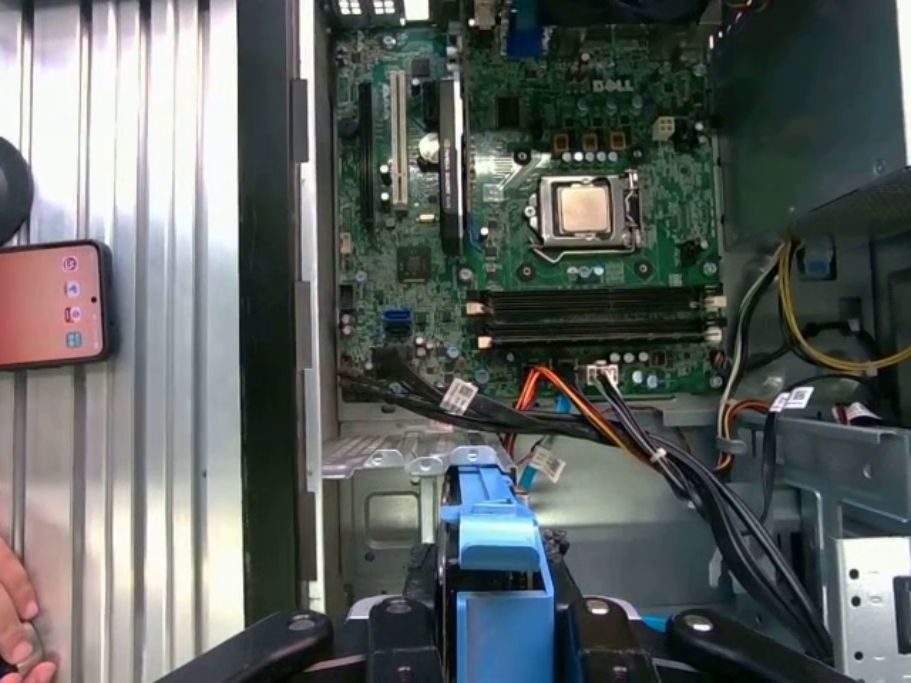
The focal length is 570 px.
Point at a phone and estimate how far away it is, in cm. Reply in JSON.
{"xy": [50, 306], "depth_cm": 36.0}
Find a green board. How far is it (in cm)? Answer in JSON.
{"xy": [498, 262], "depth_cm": 36.1}
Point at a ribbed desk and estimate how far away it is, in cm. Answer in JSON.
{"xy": [157, 356], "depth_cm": 37.4}
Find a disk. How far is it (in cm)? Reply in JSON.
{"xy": [491, 569], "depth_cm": 12.1}
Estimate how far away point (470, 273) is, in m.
0.358
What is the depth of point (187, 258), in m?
0.378
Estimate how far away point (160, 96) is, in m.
0.382
